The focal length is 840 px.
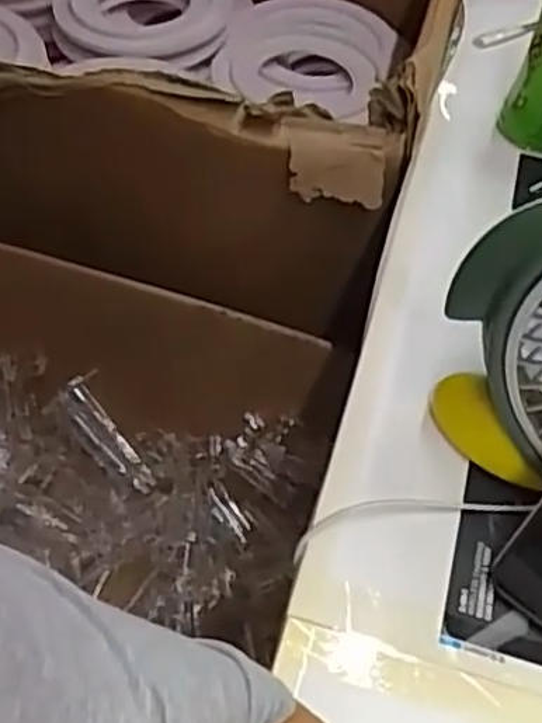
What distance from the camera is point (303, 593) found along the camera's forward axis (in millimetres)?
464

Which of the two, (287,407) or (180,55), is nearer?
(287,407)

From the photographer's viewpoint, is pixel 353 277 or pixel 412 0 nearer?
pixel 353 277

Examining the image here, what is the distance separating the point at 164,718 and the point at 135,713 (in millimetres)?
12

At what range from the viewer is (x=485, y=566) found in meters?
0.48

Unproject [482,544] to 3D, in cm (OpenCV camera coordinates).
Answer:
(12.2, 10.6, 48.8)

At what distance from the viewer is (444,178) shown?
69.5 cm

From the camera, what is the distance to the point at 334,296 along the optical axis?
2.713 ft

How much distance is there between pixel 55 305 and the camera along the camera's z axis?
0.77m

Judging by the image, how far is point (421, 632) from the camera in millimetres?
457

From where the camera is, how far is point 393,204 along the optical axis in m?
0.70

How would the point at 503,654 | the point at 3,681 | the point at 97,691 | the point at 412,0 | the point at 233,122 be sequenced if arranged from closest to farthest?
the point at 3,681, the point at 97,691, the point at 503,654, the point at 233,122, the point at 412,0

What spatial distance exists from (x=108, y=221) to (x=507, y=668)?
639 mm

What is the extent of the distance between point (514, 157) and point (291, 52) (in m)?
0.35

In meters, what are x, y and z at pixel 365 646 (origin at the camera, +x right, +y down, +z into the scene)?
(0.051, 0.154, 0.450)

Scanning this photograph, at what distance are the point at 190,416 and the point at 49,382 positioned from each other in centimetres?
14.5

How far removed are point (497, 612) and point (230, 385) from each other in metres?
0.40

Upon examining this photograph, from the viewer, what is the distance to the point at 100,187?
88.4cm

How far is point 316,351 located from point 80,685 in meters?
0.52

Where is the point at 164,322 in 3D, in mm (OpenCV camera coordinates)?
(-98, -36, 776)

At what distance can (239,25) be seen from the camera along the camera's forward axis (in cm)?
95.1

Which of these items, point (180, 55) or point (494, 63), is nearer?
point (494, 63)

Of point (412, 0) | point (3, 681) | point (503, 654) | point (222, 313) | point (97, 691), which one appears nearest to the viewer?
point (3, 681)
